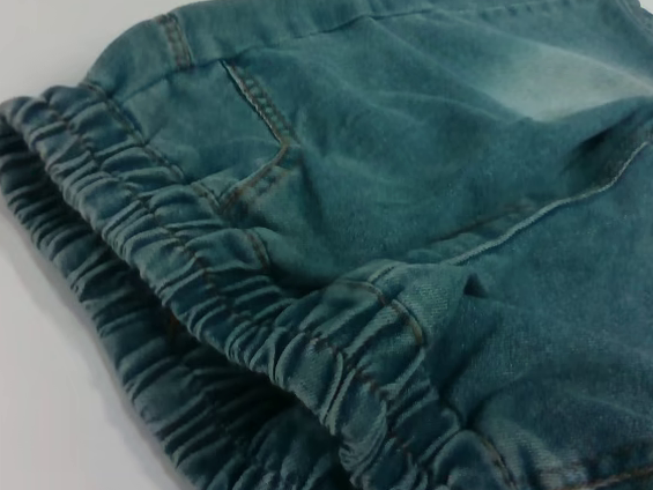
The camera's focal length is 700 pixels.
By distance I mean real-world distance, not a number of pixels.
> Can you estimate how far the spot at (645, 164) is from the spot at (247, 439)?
That's roughly 221 millimeters.
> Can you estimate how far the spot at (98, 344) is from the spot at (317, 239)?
That's roughly 75 millimeters.
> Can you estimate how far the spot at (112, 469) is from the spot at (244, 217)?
That's roughly 85 millimeters.
